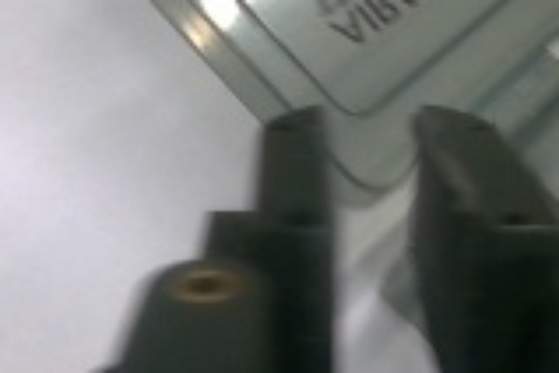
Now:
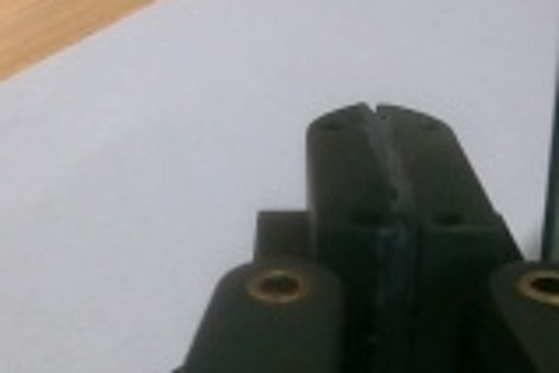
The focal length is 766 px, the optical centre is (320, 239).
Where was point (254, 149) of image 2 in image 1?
out of view
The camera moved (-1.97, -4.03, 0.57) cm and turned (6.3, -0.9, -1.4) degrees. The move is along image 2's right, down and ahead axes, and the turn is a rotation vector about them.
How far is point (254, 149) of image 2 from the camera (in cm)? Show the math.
Same point in image 1: out of view, so can't triangulate
Estimated depth ≈ 18.6 cm
